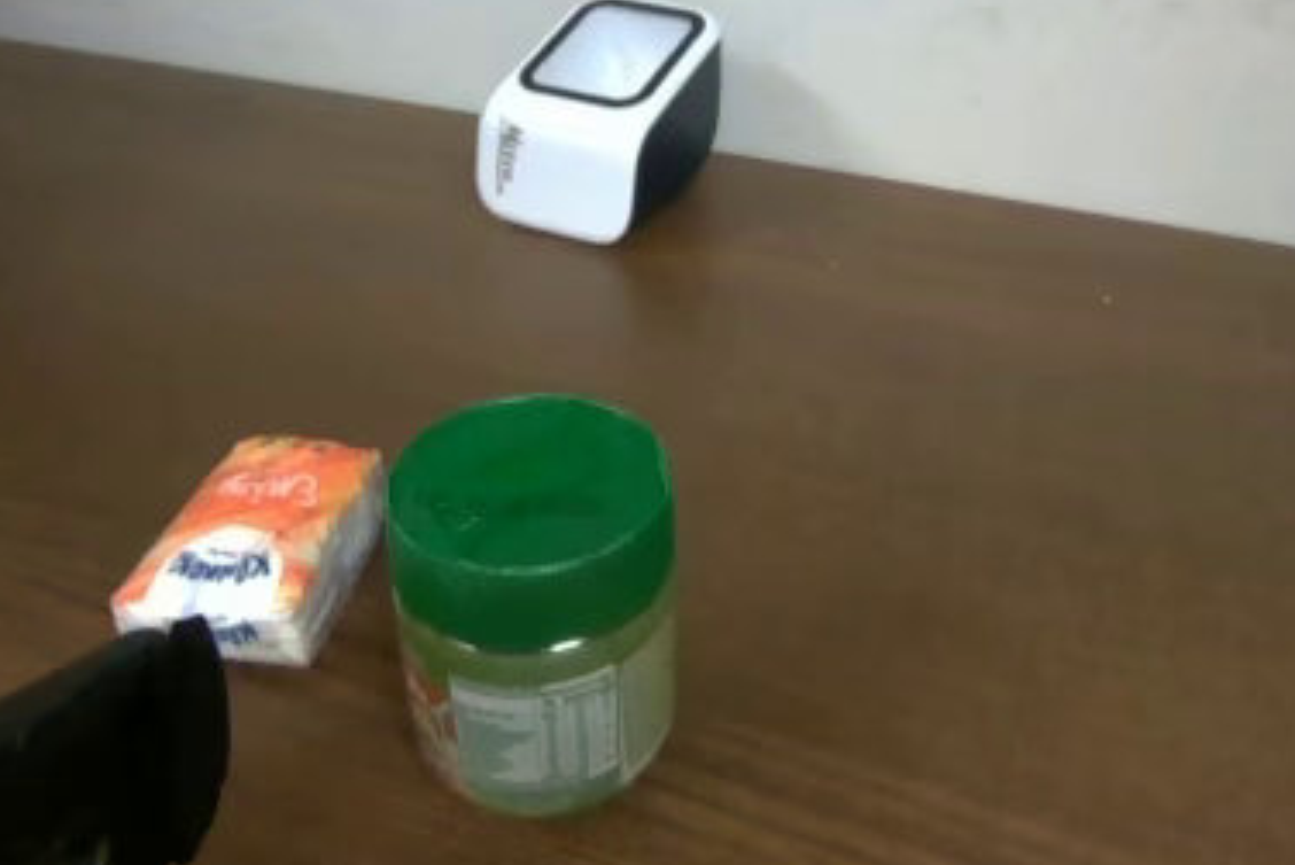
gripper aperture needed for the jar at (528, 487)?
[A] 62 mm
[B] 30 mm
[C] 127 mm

[A]

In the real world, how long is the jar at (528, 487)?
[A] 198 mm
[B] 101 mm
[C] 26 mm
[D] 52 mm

[B]

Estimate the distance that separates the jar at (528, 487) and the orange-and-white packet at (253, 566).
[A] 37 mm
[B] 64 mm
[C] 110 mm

[C]

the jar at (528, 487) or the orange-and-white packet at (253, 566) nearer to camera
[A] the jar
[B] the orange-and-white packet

[A]

